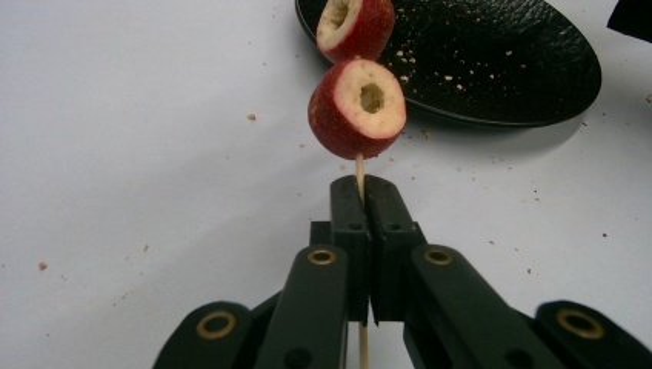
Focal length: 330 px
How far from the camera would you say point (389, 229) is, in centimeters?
7.6cm
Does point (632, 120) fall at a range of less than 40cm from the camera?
yes
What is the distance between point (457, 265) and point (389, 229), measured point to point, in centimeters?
1.6cm
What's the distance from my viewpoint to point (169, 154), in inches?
6.2in
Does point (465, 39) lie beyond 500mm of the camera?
no
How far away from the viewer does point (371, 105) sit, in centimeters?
9.0cm
